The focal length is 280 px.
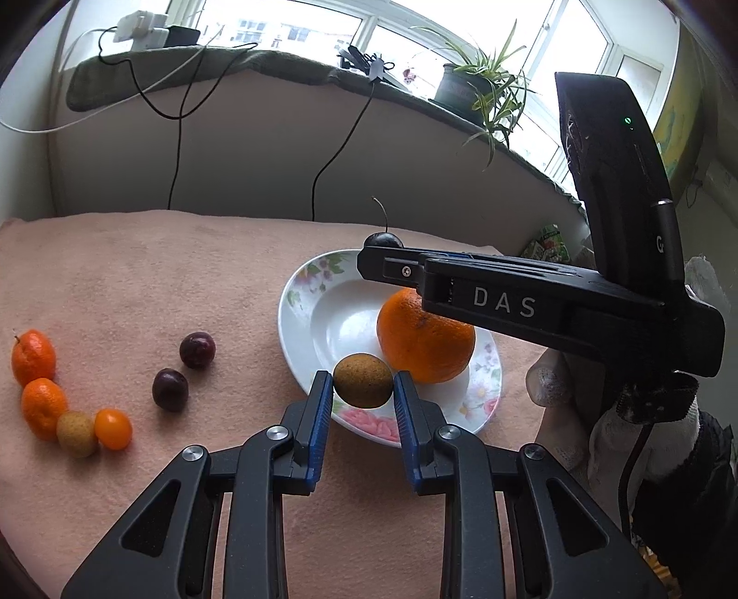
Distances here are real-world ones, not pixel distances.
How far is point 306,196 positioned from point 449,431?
436 millimetres

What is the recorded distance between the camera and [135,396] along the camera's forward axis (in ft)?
0.41

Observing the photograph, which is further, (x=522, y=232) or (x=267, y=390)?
(x=522, y=232)

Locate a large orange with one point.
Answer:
(425, 341)

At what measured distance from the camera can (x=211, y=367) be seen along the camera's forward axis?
16.1 cm

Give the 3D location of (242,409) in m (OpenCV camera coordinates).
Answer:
(-0.072, 0.061, 0.151)

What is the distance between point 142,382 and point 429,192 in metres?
0.54

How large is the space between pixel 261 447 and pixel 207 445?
0.284 feet

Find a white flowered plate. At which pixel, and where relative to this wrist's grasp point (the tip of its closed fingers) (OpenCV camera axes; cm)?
(332, 332), offset (-2.2, -1.5, 8.0)

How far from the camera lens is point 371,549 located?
11.2 cm

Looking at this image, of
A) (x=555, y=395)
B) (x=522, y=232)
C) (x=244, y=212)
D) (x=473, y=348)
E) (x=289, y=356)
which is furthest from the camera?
(x=522, y=232)

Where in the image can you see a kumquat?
[113,429]

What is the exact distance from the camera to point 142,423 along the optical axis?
0.12 m

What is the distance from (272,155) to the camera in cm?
36.4

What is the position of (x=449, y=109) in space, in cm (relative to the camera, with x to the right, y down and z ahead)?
(17.2, -39.6, 45.0)

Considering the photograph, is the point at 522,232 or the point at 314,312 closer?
the point at 314,312

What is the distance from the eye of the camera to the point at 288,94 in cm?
30.6

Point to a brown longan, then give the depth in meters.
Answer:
(363, 380), 0.119 meters

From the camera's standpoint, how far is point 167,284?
0.619 ft

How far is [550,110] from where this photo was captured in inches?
45.80

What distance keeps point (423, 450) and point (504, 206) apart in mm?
703
